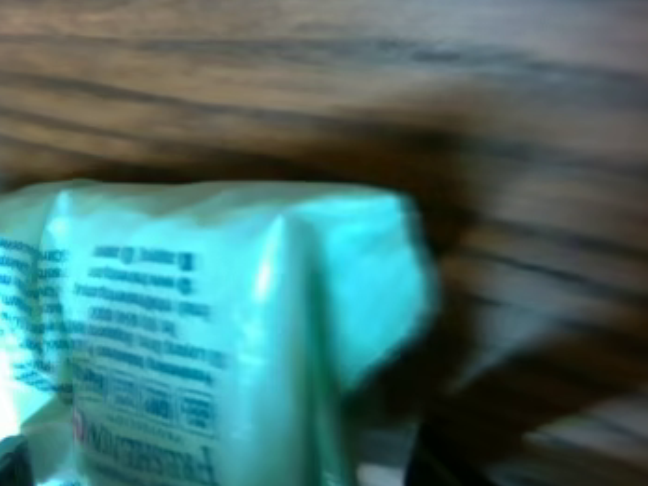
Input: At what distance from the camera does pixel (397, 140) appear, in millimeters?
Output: 76 mm
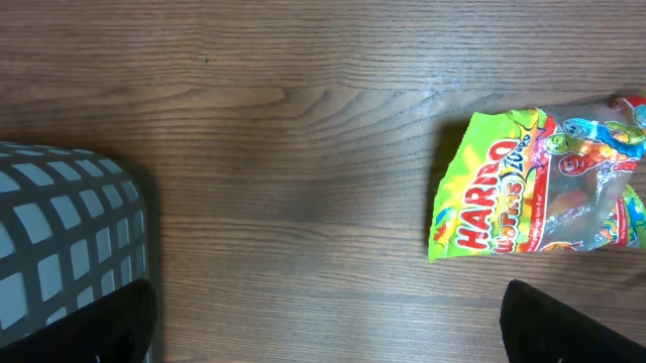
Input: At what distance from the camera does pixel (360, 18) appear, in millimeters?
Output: 271 mm
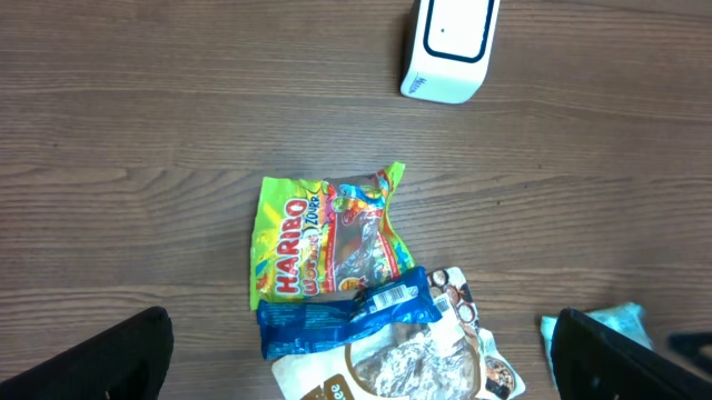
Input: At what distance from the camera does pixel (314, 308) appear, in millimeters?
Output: 376 mm
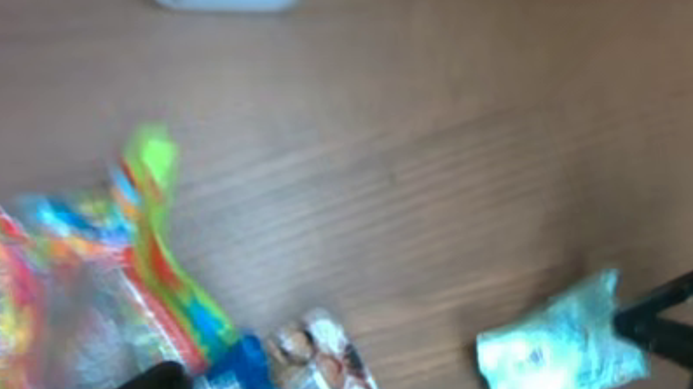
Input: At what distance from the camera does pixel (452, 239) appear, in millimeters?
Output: 389 mm
